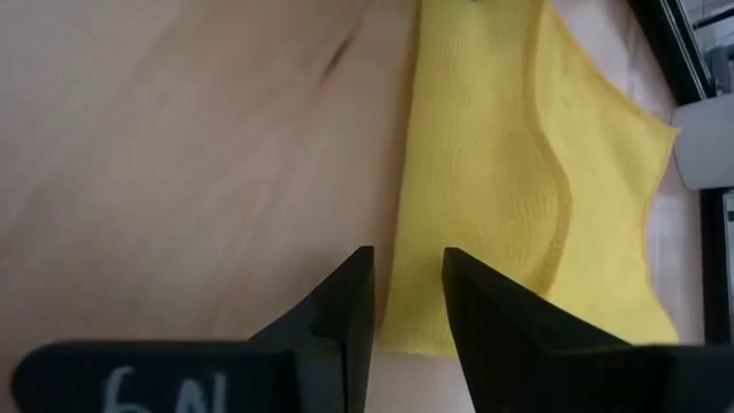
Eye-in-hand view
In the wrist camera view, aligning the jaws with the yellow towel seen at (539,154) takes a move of 7.0cm right and 1.7cm up.
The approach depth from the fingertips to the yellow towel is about 7.8cm.
